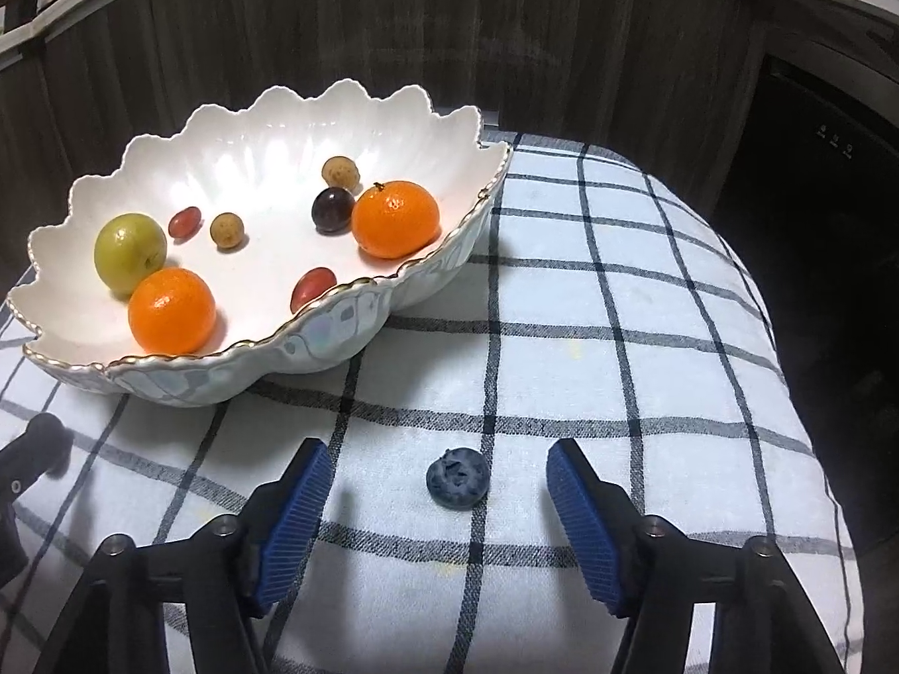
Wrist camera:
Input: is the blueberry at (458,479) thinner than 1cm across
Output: nope
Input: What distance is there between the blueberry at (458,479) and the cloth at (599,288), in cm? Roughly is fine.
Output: Best guess: 14cm.
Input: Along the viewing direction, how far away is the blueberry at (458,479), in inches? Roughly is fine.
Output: Its depth is about 5in.
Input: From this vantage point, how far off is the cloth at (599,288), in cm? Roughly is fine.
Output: About 21cm.
